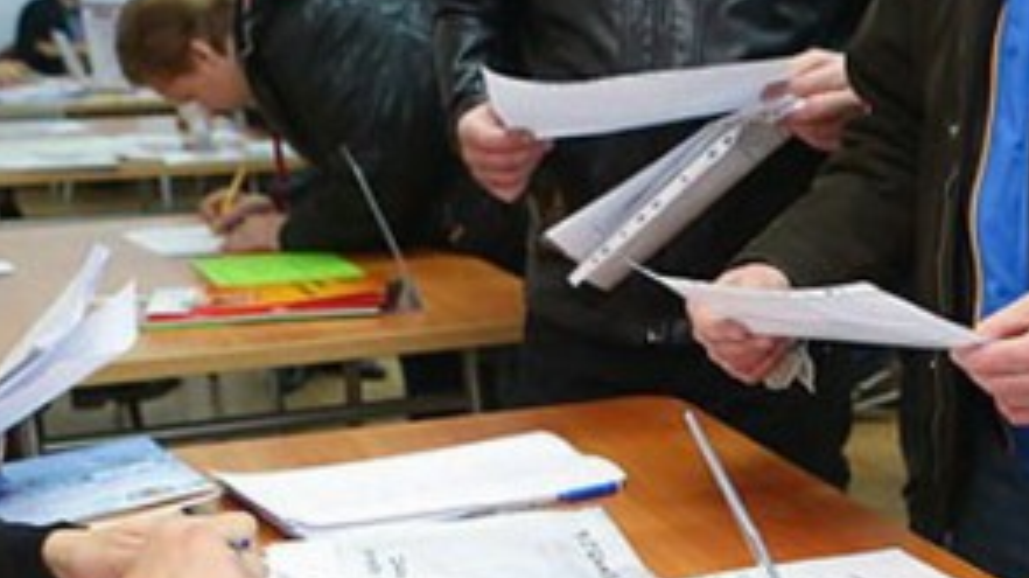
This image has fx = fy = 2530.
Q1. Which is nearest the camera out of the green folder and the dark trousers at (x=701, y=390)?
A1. dark trousers

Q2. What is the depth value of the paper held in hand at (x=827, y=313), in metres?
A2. 1.75

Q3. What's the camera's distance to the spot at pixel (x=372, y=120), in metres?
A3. 3.30

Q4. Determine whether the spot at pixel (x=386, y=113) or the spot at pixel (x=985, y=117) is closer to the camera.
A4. spot at pixel (x=985, y=117)

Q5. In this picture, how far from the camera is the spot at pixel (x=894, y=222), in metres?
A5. 2.19

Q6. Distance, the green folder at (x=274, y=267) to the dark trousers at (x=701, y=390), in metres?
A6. 1.01

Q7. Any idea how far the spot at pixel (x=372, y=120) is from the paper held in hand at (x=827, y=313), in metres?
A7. 1.68

